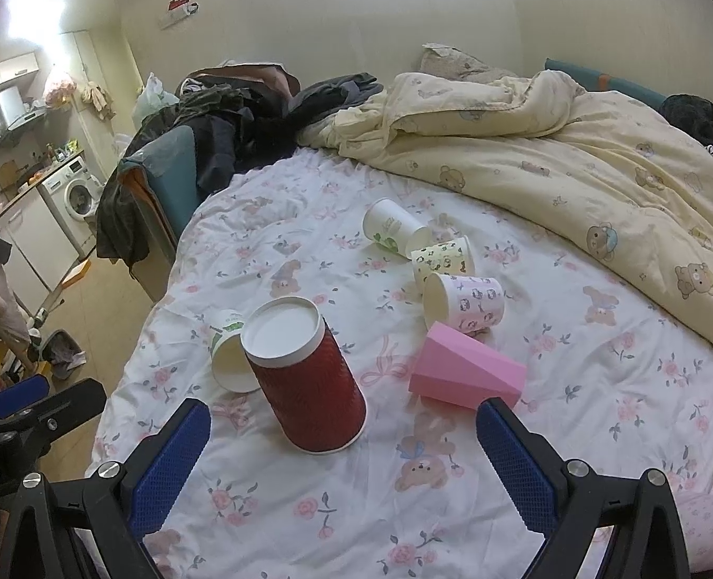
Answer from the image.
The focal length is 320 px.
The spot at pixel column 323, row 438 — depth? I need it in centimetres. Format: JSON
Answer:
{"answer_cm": 24.7}
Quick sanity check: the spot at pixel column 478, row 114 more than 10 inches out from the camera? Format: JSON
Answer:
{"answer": true}
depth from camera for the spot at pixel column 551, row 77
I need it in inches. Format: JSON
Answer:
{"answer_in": 21.9}
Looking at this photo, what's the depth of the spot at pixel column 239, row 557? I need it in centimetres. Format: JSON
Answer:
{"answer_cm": 18.0}
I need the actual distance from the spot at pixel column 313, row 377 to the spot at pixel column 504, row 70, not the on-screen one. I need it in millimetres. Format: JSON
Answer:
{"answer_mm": 1822}
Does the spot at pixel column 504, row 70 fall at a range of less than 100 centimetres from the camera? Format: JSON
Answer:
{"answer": false}
